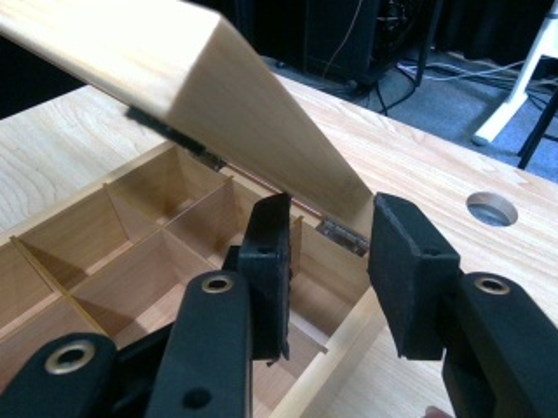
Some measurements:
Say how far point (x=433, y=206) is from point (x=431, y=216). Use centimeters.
~1.6 cm
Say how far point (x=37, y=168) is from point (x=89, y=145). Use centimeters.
~6.0 cm
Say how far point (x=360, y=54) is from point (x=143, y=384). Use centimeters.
~165.5 cm
